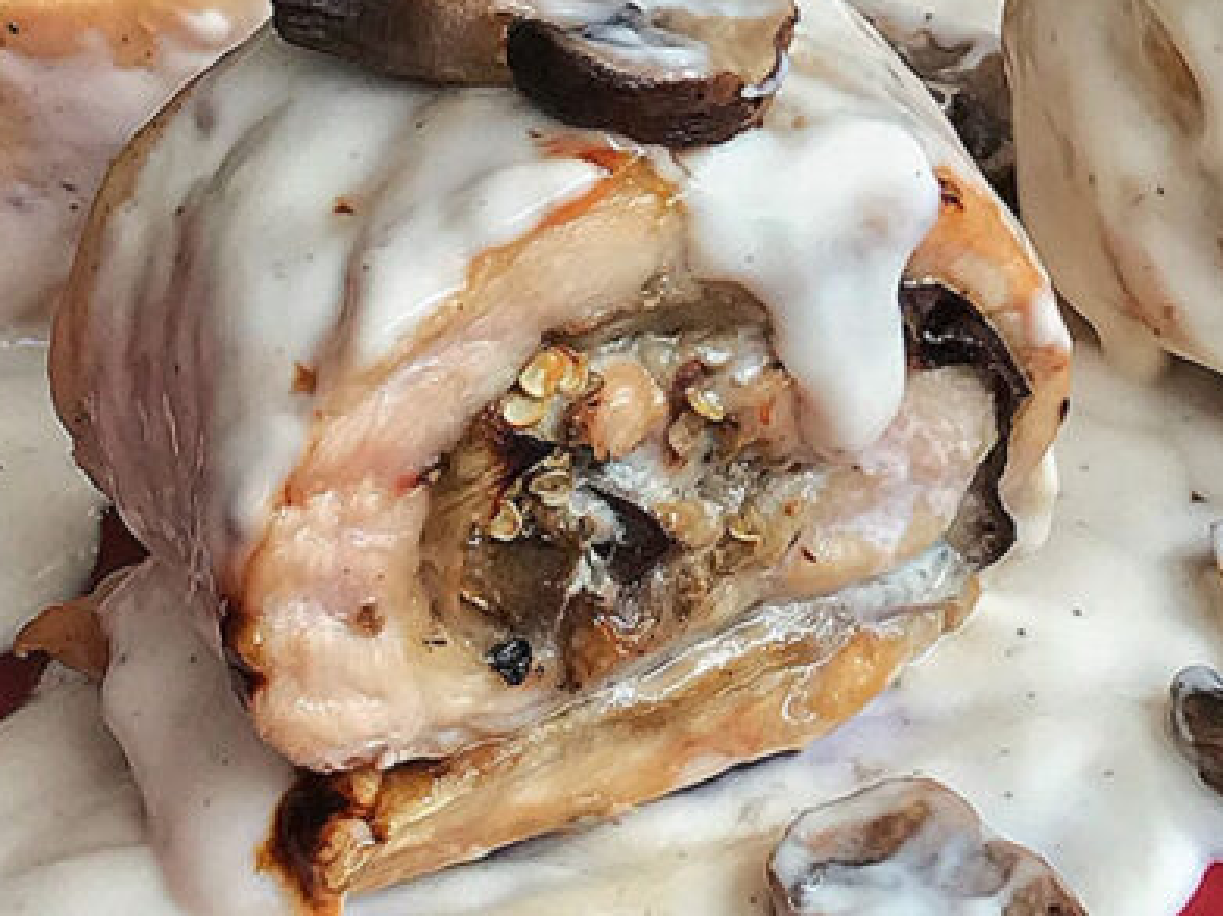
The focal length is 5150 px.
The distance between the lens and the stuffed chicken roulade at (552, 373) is 43.2 cm.
